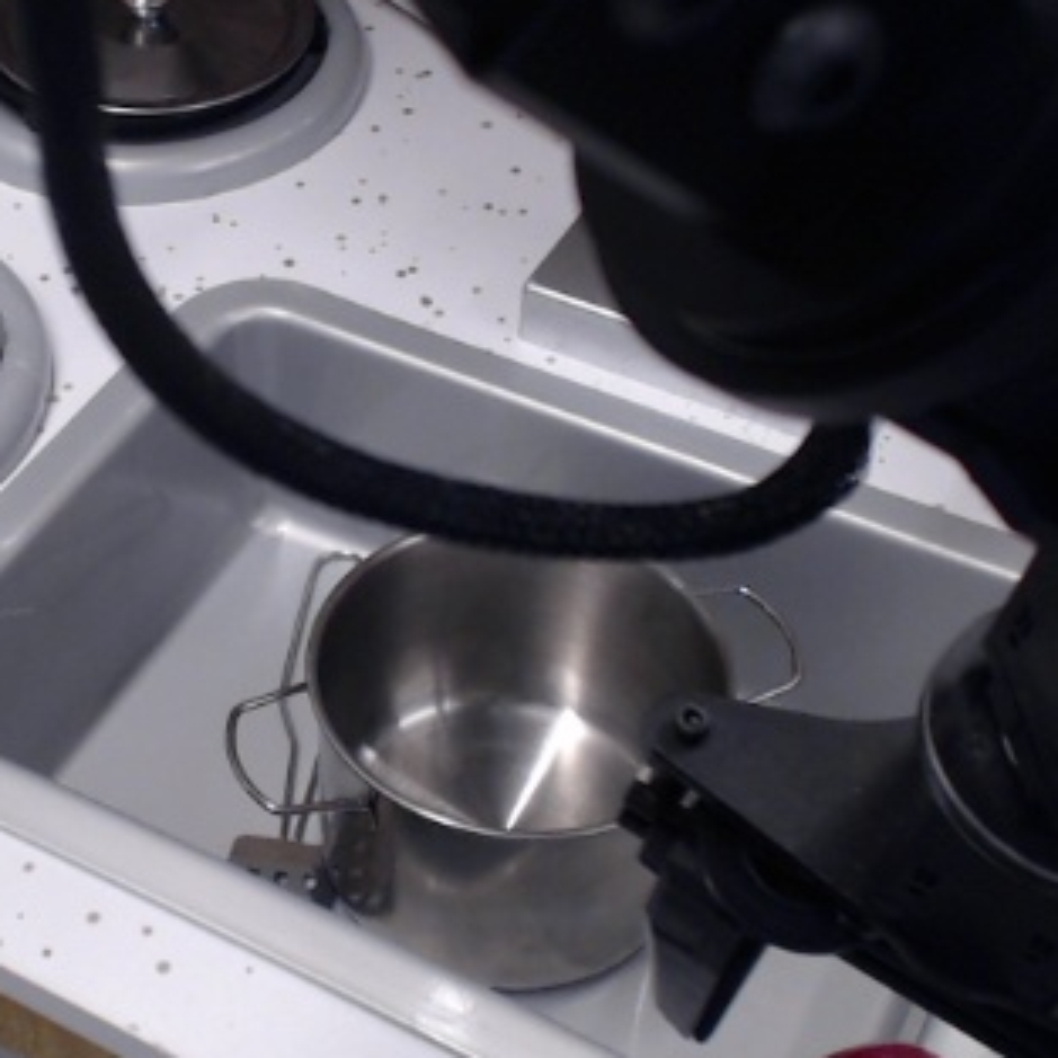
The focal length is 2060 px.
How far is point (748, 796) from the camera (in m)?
0.29
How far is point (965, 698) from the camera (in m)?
0.25
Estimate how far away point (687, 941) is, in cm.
31.1
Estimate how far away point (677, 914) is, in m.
0.31
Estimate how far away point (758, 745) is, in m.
0.30
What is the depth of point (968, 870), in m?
0.26
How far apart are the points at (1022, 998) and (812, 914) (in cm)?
3.6
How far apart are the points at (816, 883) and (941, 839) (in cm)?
4.5
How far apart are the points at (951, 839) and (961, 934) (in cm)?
2.0
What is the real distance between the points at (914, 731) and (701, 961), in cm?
4.8
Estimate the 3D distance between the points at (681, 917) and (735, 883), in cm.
1.2
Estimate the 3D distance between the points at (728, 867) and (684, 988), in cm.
3.2
